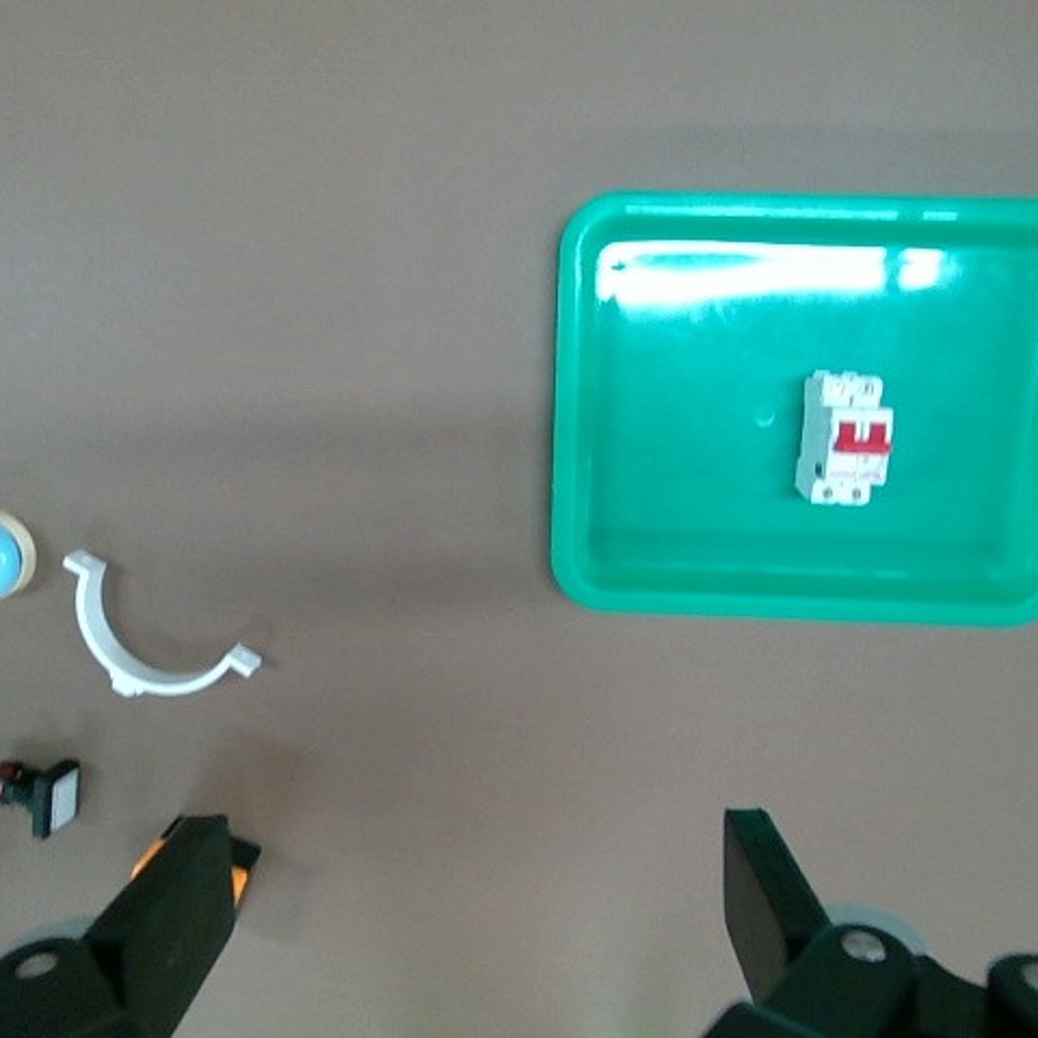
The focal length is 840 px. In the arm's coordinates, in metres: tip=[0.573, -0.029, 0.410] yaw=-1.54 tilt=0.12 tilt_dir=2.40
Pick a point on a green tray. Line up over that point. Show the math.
Green tray: at (703, 301)
Where the gripper would land: (558, 495)
Error right in the image ≈ 0.093 m
Error up in the image ≈ 0.122 m
Image right, in the arm's axes = (cos(yaw), sin(yaw)) = (cos(-1.54), sin(-1.54)) = (0.031, -1.000)
Image up, in the arm's axes = (-sin(yaw), cos(yaw)) = (1.000, 0.031)
Move = error right × image right + error up × image up = 0.093 × (0.031, -1.000) + 0.122 × (1.000, 0.031) = (0.125, -0.089) m
Goal = tip + move = (0.573, -0.029) + (0.125, -0.089) = (0.698, -0.118) m
Length of the move = √(0.125² + (-0.089)²) = 0.153 m
Lined up before moving (within 0.02 m)? 0.153 ≥ 0.02, so no
